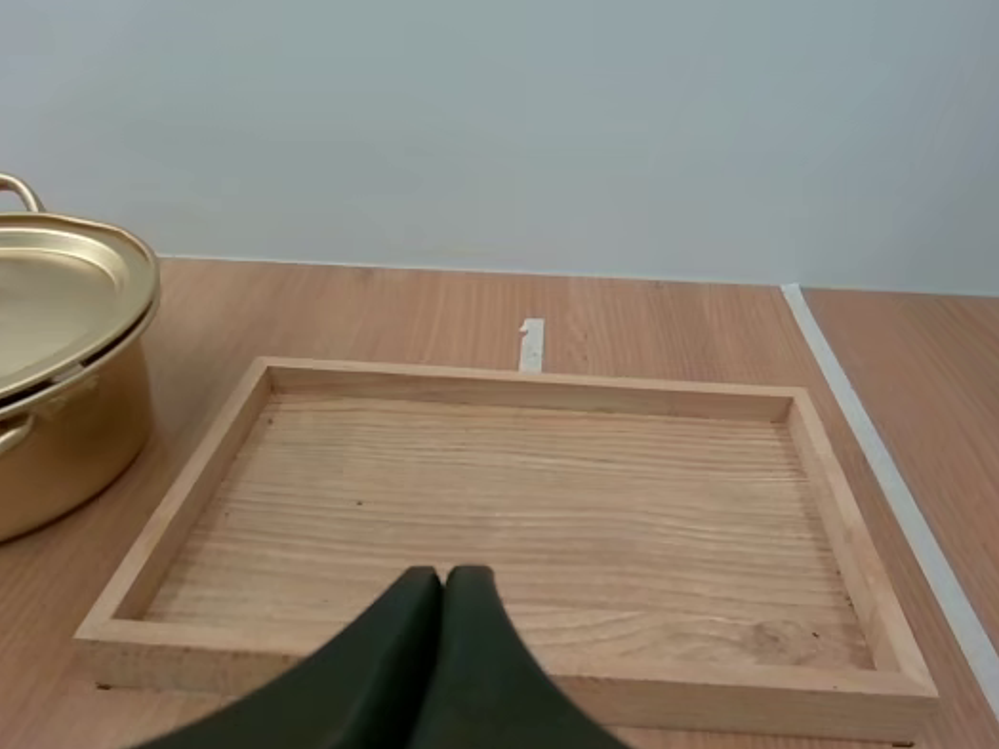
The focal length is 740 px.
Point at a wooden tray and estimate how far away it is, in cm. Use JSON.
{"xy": [672, 534], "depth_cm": 28.6}
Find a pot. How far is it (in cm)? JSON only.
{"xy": [37, 303], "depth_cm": 28.7}
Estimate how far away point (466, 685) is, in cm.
7.6
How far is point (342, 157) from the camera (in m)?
0.44
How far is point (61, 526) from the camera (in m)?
0.29
